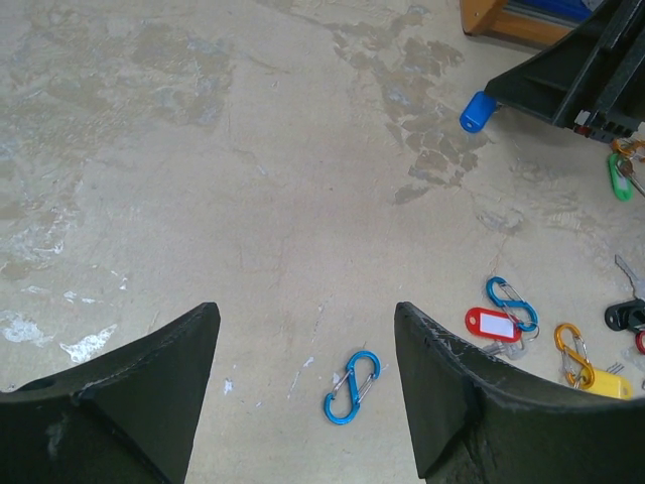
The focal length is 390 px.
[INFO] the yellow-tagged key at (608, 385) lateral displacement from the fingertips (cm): right: 23.4
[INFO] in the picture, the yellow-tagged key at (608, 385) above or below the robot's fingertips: below
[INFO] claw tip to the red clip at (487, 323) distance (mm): 206
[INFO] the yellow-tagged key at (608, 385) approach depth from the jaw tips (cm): 4.3
